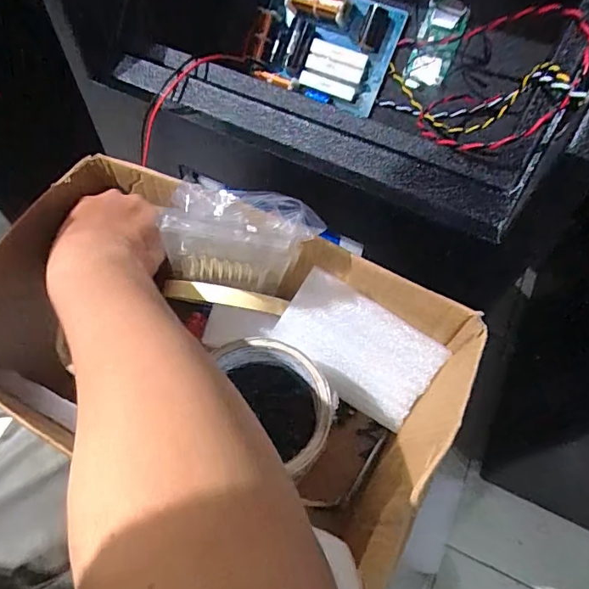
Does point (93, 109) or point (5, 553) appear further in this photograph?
point (93, 109)

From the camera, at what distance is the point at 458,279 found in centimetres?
42.0

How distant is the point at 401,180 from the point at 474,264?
0.09 metres

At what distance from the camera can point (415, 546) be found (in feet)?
2.46

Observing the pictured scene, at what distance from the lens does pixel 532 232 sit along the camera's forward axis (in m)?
0.39

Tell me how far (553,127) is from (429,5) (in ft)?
0.70

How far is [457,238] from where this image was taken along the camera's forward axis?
1.303 ft

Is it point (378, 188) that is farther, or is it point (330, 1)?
point (330, 1)

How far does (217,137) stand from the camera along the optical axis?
445mm

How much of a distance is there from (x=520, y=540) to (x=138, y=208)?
795mm

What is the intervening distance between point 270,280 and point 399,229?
144 mm

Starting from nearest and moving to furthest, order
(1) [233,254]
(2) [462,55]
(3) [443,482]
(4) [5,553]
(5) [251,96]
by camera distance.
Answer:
(1) [233,254] < (4) [5,553] < (5) [251,96] < (2) [462,55] < (3) [443,482]

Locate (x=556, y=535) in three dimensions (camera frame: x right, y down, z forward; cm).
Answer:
(42.0, 38.8, 78.4)

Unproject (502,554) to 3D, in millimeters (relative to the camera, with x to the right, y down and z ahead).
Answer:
(329, 414, 768)

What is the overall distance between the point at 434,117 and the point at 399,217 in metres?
0.16

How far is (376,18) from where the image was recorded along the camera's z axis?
0.50m

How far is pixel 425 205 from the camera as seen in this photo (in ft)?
1.32

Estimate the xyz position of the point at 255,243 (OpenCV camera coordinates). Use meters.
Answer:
(-0.024, -0.031, 0.287)

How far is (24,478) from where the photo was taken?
0.36 metres

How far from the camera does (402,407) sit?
0.34 metres

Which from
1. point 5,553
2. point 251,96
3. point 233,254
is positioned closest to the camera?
point 233,254

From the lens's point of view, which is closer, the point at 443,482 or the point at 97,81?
the point at 97,81

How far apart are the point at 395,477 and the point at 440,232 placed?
7.91 inches
